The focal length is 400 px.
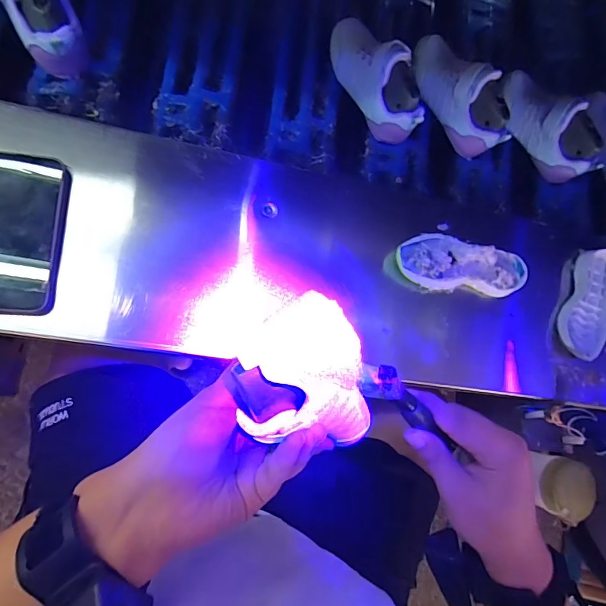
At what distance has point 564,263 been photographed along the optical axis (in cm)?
59.3

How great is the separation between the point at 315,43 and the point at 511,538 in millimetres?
645

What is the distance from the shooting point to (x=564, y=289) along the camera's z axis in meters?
0.574

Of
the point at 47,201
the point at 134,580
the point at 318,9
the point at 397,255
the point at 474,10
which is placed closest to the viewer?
the point at 134,580

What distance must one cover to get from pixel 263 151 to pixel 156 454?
0.417 meters

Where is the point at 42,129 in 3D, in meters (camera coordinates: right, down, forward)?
(-0.284, -0.189, 0.436)

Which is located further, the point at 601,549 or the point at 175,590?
the point at 601,549

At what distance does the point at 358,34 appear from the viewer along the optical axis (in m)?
0.550

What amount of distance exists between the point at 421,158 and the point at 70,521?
58.0 cm

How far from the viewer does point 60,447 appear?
0.512 meters

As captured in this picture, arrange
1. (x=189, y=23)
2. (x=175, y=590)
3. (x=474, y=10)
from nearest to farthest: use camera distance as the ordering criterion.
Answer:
(x=175, y=590), (x=189, y=23), (x=474, y=10)

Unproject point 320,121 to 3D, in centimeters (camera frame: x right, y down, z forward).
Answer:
(2.4, -25.4, 55.9)

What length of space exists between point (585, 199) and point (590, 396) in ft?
1.061

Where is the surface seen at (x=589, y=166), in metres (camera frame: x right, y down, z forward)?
(0.428, -0.203, 0.597)

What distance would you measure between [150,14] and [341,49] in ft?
0.850

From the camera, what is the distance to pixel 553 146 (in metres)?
0.600

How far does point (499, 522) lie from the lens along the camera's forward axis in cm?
29.4

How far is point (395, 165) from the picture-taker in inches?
22.60

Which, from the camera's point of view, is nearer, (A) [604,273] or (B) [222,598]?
(B) [222,598]

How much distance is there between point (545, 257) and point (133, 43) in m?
0.635

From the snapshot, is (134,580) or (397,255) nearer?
(134,580)

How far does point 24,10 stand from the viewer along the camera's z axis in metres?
0.437

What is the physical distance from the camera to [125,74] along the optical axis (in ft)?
1.662
